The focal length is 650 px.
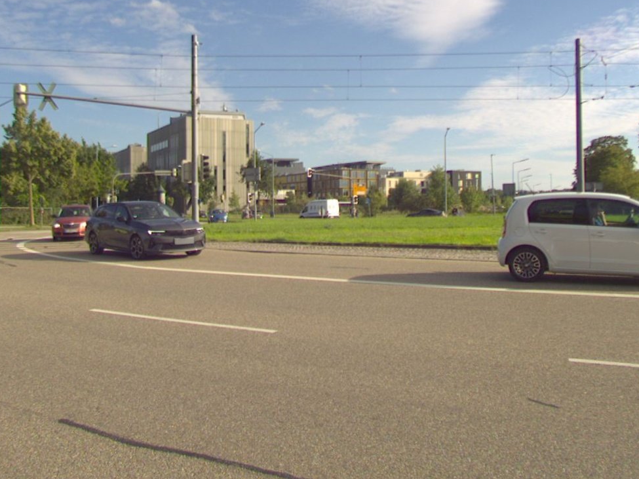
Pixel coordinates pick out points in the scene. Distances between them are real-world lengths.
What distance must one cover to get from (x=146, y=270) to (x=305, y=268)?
351cm

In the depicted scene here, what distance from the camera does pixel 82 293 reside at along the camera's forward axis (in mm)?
10354

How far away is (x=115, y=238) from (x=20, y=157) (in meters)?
40.9

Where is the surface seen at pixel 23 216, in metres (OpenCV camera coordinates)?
(-30.85, -2.29, 65.99)

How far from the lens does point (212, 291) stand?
10.5 metres

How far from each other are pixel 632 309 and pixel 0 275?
1201cm

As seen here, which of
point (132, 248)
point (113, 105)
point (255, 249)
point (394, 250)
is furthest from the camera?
point (113, 105)

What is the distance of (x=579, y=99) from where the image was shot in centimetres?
3126

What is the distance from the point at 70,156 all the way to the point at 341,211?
115 ft

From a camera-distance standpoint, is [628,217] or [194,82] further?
[194,82]

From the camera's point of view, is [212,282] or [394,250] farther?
[394,250]

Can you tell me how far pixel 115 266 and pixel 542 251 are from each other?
30.9 feet

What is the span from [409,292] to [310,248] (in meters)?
9.02

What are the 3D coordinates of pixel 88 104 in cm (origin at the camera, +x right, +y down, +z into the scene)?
(-995, -563, 2713)

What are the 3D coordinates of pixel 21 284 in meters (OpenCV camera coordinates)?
(-5.49, 0.82, 11.75)

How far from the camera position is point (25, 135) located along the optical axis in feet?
176

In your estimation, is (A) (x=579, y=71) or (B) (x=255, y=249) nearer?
(B) (x=255, y=249)

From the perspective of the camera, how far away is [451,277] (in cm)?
1189

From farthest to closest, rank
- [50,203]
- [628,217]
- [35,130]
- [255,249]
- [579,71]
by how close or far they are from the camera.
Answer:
[50,203]
[35,130]
[579,71]
[255,249]
[628,217]

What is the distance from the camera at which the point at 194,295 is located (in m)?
9.95

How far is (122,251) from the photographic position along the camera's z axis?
16403 mm

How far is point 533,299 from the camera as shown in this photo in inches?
369

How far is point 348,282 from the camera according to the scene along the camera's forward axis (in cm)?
1140
